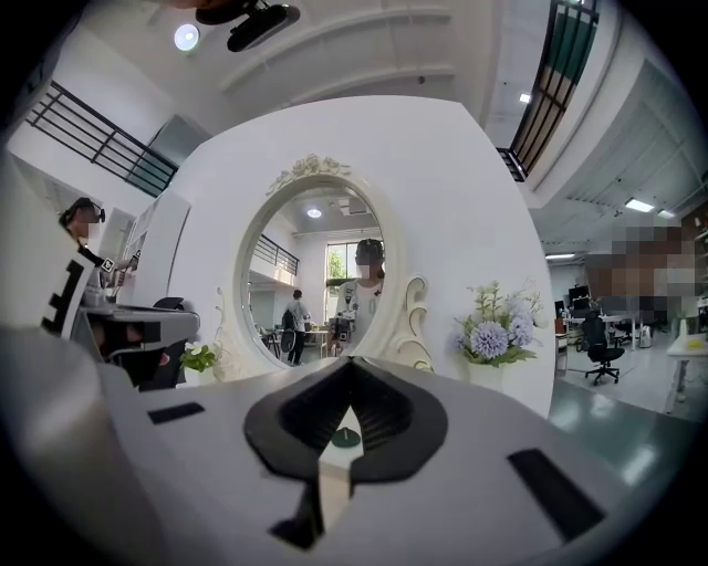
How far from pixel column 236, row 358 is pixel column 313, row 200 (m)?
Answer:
0.553 m.
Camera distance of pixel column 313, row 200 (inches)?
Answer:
20.5 in.
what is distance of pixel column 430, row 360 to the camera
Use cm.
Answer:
30.2 cm.
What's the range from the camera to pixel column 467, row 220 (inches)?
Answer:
14.8 in.
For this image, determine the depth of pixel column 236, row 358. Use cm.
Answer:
40.4 cm.
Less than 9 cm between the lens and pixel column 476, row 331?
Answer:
No.
